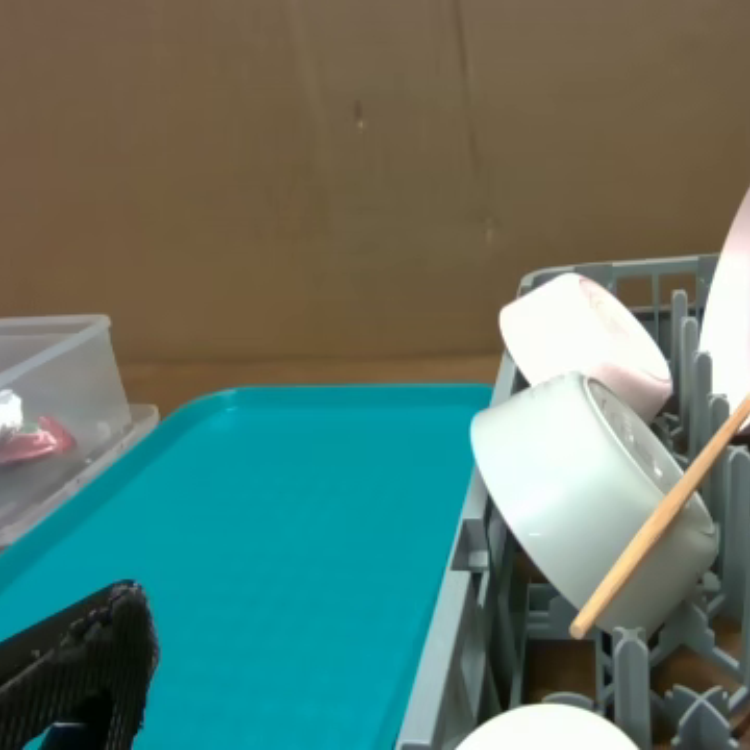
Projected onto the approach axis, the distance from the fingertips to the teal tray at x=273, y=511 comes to 303 millimeters.
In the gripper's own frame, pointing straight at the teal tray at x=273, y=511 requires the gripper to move down.
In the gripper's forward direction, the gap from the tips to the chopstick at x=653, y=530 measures 104 millimeters.
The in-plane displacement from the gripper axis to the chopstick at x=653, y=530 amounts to 57 millimeters to the right and 64 millimeters down.
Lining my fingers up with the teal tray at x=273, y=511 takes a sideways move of 137 millimeters to the left.
